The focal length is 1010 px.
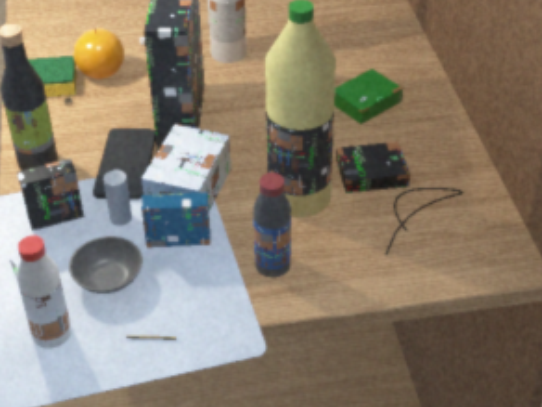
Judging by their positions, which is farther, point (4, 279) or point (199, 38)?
point (199, 38)

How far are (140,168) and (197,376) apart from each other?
0.810 metres

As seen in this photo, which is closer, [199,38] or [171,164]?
[171,164]

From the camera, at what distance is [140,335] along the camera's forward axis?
1233 millimetres

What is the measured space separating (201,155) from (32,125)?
0.242 m

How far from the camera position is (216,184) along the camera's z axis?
4.598ft

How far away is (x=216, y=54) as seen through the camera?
1.651 meters

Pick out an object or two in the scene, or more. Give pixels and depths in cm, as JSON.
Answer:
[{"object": "box", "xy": [372, 168], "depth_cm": 142.1}, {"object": "bottle", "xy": [227, 0], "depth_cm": 157.1}, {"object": "cylinder", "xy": [117, 197], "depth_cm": 134.1}]

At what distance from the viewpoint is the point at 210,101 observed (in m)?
1.579

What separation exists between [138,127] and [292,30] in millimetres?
404

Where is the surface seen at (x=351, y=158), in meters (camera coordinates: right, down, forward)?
(0.114, -0.063, 1.436)

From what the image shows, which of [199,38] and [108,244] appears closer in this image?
[108,244]

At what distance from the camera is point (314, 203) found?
1.376 metres

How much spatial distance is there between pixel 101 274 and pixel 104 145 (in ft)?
0.842

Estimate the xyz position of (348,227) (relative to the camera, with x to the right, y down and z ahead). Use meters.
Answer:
(0.104, 0.032, 1.372)

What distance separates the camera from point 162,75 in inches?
54.77

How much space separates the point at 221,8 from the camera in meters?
1.581

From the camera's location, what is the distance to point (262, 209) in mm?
1235
